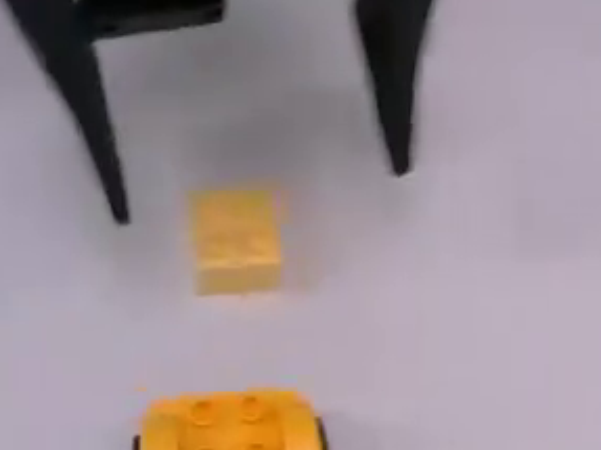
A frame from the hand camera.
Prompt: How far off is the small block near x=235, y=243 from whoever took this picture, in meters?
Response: ~0.302 m

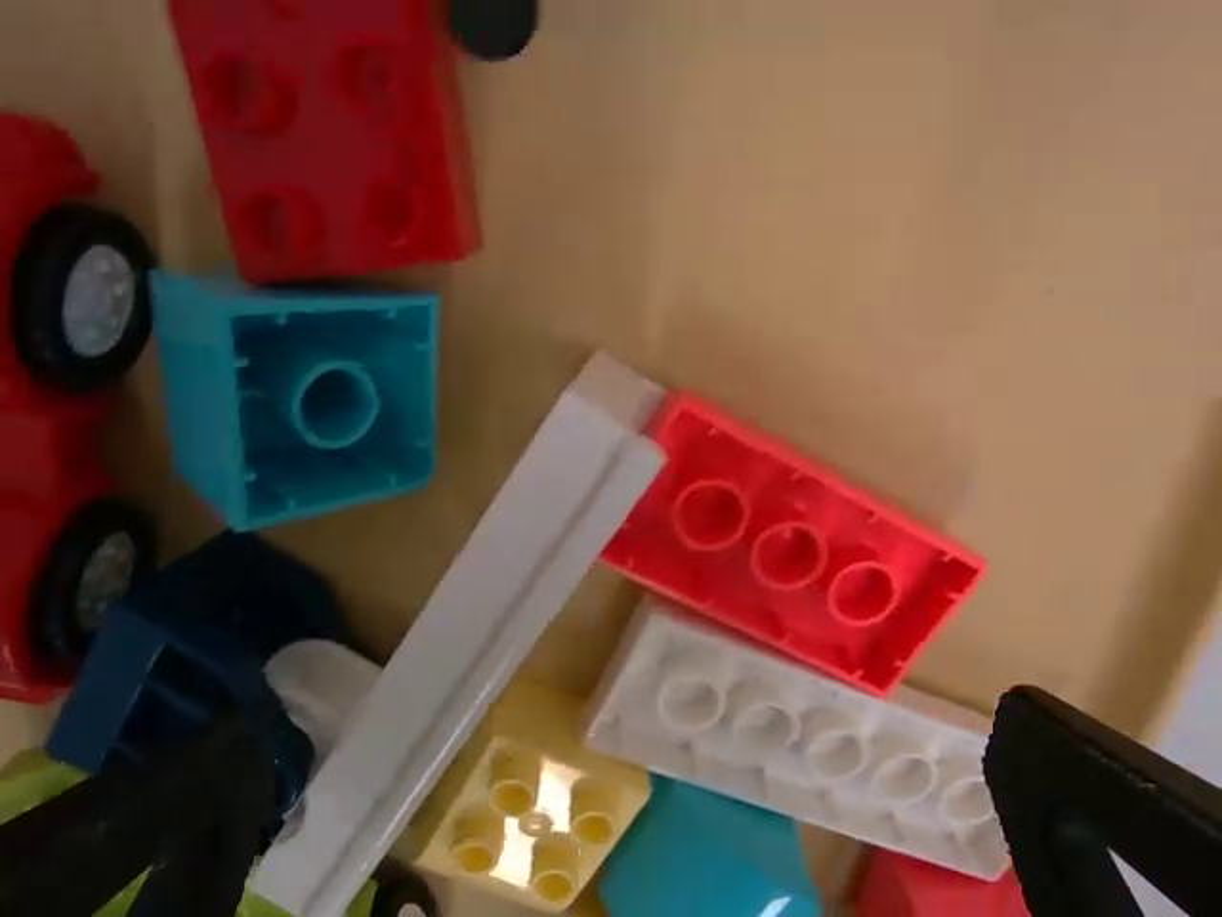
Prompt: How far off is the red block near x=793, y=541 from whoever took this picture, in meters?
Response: ~0.131 m

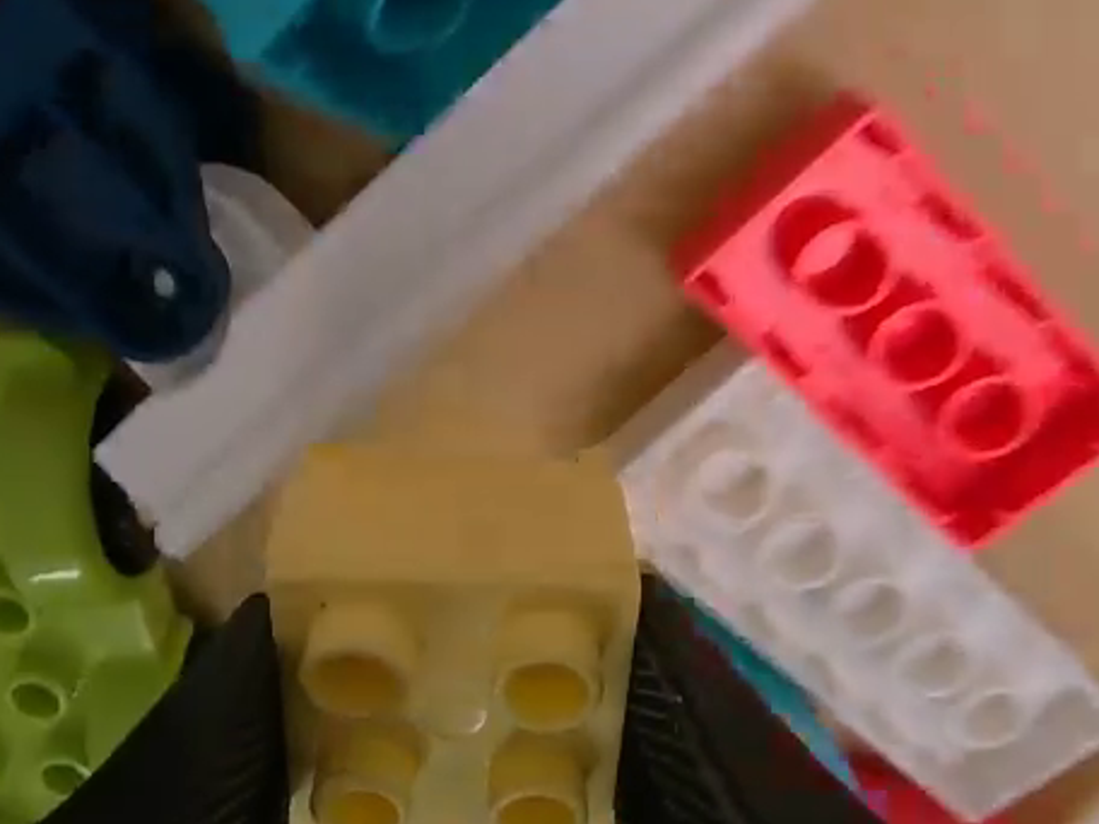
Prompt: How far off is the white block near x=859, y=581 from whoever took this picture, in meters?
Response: ~0.137 m

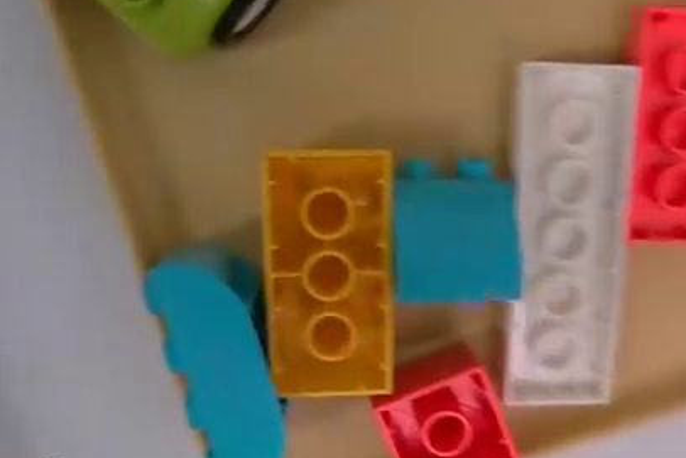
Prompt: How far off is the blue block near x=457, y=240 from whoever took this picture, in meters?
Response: ~0.165 m

